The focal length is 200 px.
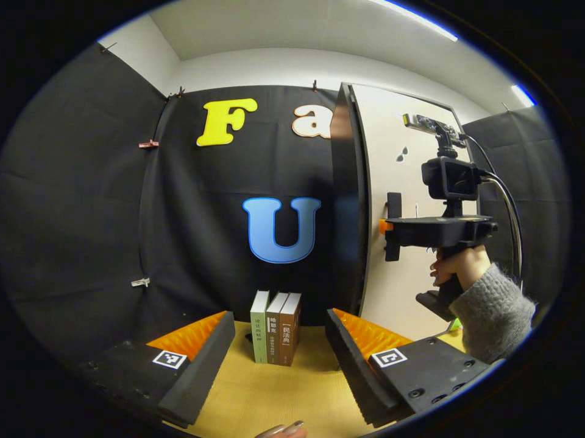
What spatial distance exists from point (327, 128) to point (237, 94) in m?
0.531

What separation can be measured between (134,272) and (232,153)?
29.93 inches

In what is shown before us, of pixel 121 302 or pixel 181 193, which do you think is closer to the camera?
pixel 121 302

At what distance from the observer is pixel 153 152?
2.342 ft

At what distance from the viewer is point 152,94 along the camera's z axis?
60.2cm

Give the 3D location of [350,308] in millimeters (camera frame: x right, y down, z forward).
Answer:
(142, 239, 405)

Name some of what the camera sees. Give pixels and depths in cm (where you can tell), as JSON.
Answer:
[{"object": "wooden table", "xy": [279, 395]}, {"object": "handle", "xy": [393, 204], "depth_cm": 40.1}, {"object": "door", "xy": [379, 151], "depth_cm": 40.9}]

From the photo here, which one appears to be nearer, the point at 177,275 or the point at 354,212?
the point at 354,212

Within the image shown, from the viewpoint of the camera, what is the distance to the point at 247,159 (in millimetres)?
825

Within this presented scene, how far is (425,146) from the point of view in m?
0.414

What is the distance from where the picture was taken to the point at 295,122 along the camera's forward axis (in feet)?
2.809

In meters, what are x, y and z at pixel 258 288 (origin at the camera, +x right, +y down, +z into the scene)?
(-0.153, 0.359, 0.828)

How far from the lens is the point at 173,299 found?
2.429ft

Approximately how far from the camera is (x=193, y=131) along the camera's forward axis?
0.776 m

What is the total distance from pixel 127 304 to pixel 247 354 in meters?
0.539

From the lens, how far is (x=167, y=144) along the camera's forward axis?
740mm

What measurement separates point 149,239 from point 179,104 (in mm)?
830
